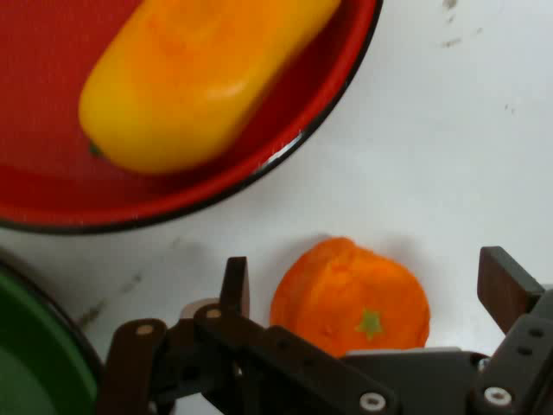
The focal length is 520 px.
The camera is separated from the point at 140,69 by 18.4 cm.
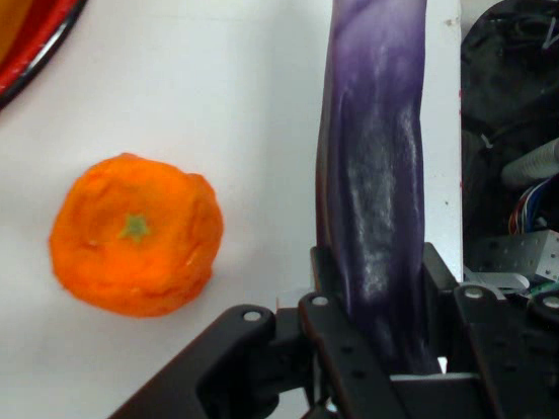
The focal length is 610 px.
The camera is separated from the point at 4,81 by 22.2 cm.
